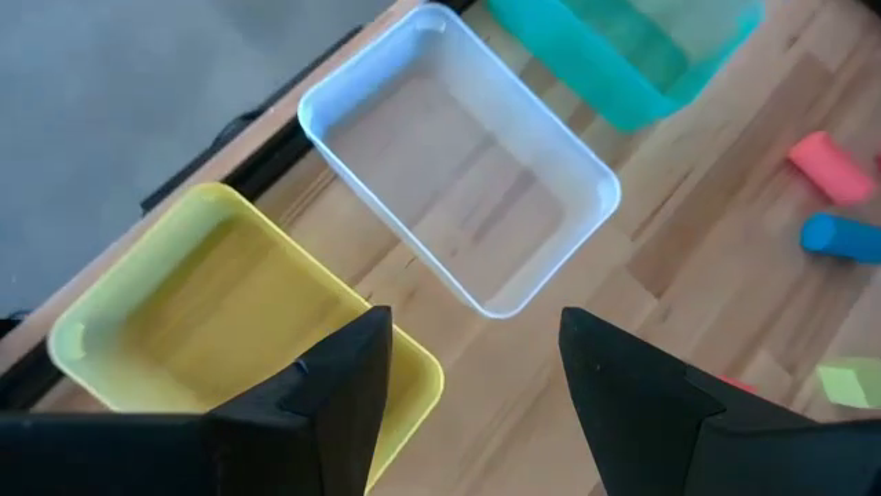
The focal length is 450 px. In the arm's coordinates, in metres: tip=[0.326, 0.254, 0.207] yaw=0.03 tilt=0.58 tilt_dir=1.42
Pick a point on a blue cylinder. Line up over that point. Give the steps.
Blue cylinder: pixel (836, 236)
Going straight down, the gripper lands at: (425, 344)
Error right in the picture ≈ 0.322 m
Error up in the picture ≈ 0.080 m
Picture right, in the arm's axes = (cos(yaw), sin(yaw)) = (cos(0.03), sin(0.03)) = (1.000, 0.030)
Picture up, in the arm's axes = (-sin(yaw), cos(yaw)) = (-0.030, 1.000)
Move = error right * picture right + error up * picture up = 0.322 * (1.000, 0.030) + 0.080 * (-0.030, 1.000) = (0.320, 0.090) m
Target = tip + move = (0.326, 0.254) + (0.320, 0.090) = (0.646, 0.344) m
Length of the move = sqrt(0.320^2 + 0.090^2) = 0.332 m
Lined up before moving (within 0.02 m)? 0.332 >= 0.02, so no
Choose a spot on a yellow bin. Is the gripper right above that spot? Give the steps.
Yellow bin: pixel (215, 302)
Going straight down, the gripper lands at: (425, 344)
Error right in the picture ≈ -0.143 m
Error up in the picture ≈ 0.028 m
Picture right, in the arm's axes = (cos(yaw), sin(yaw)) = (cos(0.03), sin(0.03)) = (1.000, 0.030)
Picture up, in the arm's axes = (-sin(yaw), cos(yaw)) = (-0.030, 1.000)
Move = error right * picture right + error up * picture up = -0.143 * (1.000, 0.030) + 0.028 * (-0.030, 1.000) = (-0.144, 0.024) m
Target = tip + move = (0.326, 0.254) + (-0.144, 0.024) = (0.182, 0.278) m
Length of the move = sqrt((-0.144)^2 + 0.024^2) = 0.146 m
Lined up (within 0.02 m)? 0.146 >= 0.02, so no
